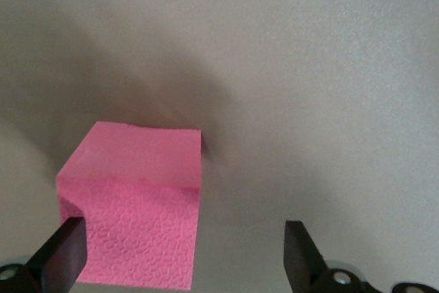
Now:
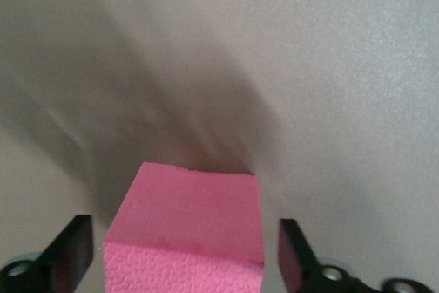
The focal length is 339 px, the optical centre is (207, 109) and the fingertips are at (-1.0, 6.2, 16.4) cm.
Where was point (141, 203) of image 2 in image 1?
[93, 150]
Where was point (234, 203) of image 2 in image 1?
[178, 150]
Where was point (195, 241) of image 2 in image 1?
[140, 176]
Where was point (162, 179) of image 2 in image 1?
[114, 133]
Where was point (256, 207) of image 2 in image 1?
[198, 151]
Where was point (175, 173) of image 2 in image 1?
[126, 129]
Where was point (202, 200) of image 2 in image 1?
[149, 147]
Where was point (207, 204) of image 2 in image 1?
[154, 150]
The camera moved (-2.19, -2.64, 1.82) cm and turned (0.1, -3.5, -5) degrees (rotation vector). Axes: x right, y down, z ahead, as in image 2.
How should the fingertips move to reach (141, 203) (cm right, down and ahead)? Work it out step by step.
In image 1: (93, 150)
Lens distortion: small
Corrected for the turn = (93, 150) rotated by (-0.1, 3.5, 5) degrees = (112, 141)
Disparity in y = 141 - 203 = -62 px
Pixels from centre = 141 - 109 = 32 px
Depth = (focal length × move down - pixels from centre × move ahead) / disparity = (339 × (-2.64) - 32 × 1.82) / (-62) = (-894.96 - 58.24) / (-62) = -953.2 / (-62) = 15.4 cm
Right of the camera = (x - centre x) × depth / focal length = (141 - 207) × 15.4 / 339 = -3.0 cm
Down from the camera = (y - centre y) × depth / focal length = (203 - 109) × 15.4 / 339 = 4.3 cm
From the fingertips = (right, down, depth) - fingertips = (-3.0, 4.3, 15.4) - (-1.0, 6.2, 16.4) = (-2.0, -1.9, -1.0) cm
Between the fingers? no
